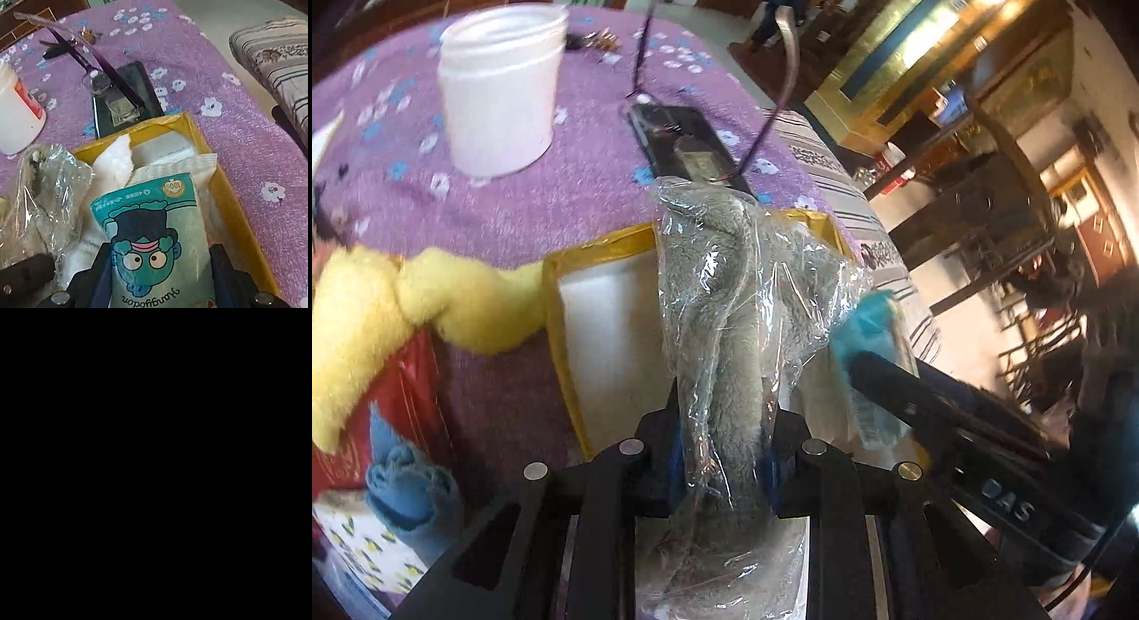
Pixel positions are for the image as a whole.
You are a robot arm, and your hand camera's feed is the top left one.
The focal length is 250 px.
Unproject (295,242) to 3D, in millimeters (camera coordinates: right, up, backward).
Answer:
(96, -57, -145)

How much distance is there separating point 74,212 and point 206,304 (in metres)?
0.09

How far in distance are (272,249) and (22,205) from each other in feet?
0.55

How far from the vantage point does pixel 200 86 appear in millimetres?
258

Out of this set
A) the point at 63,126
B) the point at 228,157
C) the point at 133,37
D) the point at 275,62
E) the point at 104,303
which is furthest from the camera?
the point at 275,62

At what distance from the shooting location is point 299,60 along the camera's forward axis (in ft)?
1.57

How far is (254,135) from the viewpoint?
20.7 cm

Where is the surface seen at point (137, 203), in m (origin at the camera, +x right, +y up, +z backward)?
(-0.008, -0.022, -0.112)

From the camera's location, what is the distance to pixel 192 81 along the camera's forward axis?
267mm

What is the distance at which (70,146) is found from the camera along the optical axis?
0.28 m

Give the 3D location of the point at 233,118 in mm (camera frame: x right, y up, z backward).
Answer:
(71, 34, -223)

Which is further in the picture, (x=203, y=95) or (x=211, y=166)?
(x=203, y=95)

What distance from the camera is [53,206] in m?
0.15

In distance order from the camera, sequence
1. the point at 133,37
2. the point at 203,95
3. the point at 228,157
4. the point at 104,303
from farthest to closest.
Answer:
the point at 133,37, the point at 203,95, the point at 228,157, the point at 104,303

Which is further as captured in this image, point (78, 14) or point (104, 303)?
point (78, 14)

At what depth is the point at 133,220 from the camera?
0.356ft

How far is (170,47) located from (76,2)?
3.081 ft

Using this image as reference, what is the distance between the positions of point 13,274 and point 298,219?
0.607 feet

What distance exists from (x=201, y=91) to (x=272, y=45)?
435mm

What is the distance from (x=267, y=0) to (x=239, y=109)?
2.53 metres

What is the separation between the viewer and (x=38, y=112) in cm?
31.1

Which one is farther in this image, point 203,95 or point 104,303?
point 203,95

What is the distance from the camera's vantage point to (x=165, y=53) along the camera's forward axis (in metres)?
0.33
